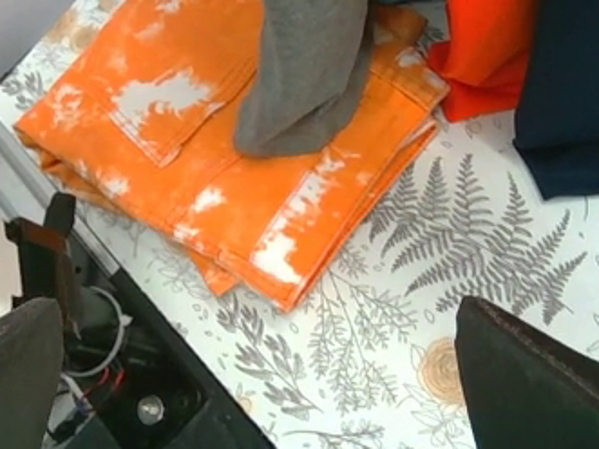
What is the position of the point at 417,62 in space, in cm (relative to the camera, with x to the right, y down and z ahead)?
(7.5, -10.5, 46.4)

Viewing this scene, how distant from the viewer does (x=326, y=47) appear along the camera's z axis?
0.367 metres

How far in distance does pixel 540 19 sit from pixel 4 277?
30.0 cm

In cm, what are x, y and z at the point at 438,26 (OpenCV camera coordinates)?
(9.8, -14.0, 50.6)

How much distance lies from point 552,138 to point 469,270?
0.307ft

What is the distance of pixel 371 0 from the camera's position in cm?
49.3

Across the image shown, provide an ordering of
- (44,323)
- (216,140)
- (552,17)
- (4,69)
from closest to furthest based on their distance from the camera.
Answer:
(44,323) < (552,17) < (216,140) < (4,69)

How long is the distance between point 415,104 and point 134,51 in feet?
0.753

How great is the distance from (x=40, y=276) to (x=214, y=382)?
5.79 inches

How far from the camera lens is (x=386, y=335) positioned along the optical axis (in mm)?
454

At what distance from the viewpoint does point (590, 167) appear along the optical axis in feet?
1.427

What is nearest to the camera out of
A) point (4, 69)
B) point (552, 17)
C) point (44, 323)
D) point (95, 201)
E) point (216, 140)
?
point (44, 323)

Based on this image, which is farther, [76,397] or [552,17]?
[76,397]

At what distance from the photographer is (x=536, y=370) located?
0.106m

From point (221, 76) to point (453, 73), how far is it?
178 millimetres

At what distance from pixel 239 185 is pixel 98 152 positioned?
0.123 meters

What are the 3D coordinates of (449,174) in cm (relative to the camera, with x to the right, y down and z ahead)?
(9.8, -3.3, 47.3)

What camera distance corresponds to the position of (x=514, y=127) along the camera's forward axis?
43.0 cm

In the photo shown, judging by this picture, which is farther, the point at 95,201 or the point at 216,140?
the point at 95,201

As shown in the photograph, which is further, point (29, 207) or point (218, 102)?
point (29, 207)

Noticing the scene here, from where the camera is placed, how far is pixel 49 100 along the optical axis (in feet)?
1.790

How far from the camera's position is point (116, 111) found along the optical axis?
530 millimetres

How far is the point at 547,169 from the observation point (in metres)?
0.445
